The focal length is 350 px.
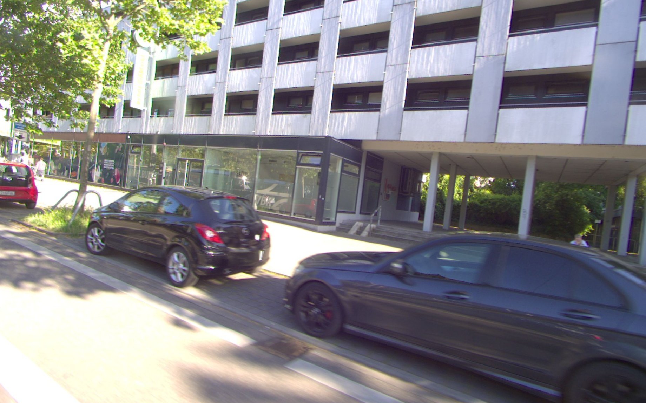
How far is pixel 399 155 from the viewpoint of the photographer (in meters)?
19.3

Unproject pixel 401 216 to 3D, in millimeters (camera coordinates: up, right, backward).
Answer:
(-1005, 5571, -24662)

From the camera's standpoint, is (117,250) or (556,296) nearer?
(556,296)

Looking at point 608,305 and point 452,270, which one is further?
point 452,270

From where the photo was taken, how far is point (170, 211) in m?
5.84

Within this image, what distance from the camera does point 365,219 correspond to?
19.7 m

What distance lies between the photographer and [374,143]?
1820cm

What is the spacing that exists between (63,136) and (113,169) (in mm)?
8818

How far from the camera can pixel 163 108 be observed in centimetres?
2799

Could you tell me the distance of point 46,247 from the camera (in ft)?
21.8

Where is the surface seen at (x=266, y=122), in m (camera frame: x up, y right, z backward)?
(4.42, -3.30, -20.38)

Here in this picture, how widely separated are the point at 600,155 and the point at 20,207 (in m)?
20.8

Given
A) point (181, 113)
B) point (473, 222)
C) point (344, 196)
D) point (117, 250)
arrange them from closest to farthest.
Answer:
point (117, 250), point (181, 113), point (473, 222), point (344, 196)

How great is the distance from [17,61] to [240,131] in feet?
35.9

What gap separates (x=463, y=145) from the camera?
52.0 feet

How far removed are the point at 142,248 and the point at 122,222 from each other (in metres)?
0.65

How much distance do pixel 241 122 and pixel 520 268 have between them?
20110mm

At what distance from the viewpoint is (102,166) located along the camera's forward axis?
25.9 m

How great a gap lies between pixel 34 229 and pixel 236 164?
13957 millimetres

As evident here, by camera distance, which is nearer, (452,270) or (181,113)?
(452,270)

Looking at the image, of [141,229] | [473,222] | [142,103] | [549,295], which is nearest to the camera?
[549,295]

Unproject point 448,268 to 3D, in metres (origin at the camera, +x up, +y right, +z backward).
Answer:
(-0.90, 1.75, -4.80)

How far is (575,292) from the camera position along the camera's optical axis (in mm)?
2854
